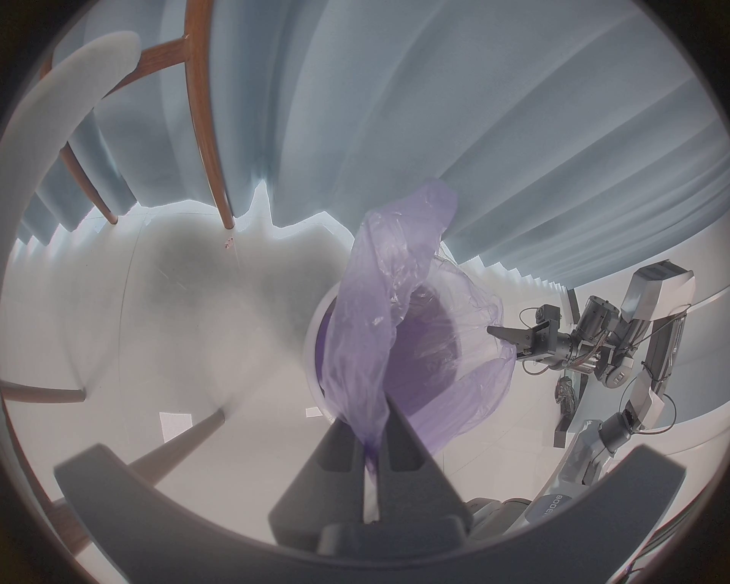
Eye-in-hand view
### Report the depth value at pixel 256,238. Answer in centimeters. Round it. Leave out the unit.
43

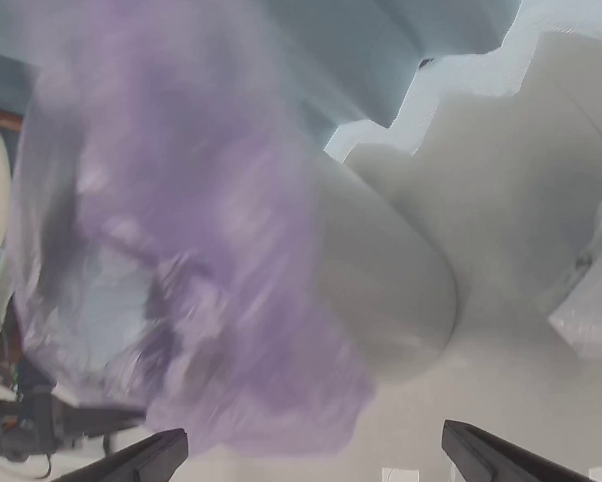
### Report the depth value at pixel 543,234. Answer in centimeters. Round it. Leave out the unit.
20

